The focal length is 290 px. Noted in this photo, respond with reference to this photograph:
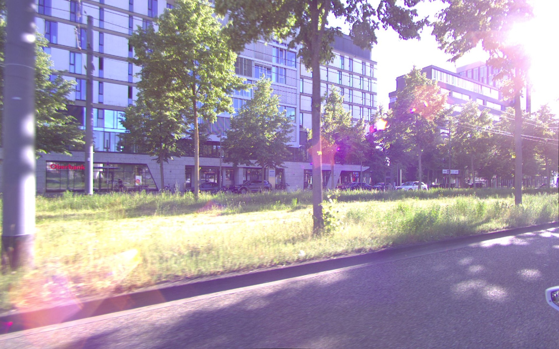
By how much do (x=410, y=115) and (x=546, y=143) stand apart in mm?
28761

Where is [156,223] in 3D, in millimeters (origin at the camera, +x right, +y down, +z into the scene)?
(-3522, 1263, 8084)

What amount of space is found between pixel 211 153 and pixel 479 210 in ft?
142

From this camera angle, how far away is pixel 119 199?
516 inches

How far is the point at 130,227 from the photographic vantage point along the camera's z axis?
24.5 ft

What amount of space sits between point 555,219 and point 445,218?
18.6 ft

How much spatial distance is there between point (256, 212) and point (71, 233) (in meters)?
5.84

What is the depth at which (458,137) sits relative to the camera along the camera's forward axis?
31205 millimetres

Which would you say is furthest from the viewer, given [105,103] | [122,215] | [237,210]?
[105,103]

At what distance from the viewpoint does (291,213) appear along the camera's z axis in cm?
1055

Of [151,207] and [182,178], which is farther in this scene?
[182,178]

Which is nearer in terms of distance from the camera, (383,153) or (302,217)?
(302,217)

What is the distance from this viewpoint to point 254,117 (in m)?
30.4

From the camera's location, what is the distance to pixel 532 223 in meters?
8.85

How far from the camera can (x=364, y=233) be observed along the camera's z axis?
6.30m

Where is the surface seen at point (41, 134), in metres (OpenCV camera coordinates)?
(-17.72, -2.96, 21.14)

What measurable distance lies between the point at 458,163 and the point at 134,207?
53769mm

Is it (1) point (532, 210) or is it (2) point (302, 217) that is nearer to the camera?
(2) point (302, 217)

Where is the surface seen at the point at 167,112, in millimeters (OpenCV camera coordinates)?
(-9107, -4932, 22819)

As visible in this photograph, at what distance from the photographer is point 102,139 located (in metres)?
35.1

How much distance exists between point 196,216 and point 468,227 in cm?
790

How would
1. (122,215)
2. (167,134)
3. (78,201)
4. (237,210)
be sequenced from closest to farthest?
(122,215)
(237,210)
(78,201)
(167,134)

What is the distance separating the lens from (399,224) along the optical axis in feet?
21.7
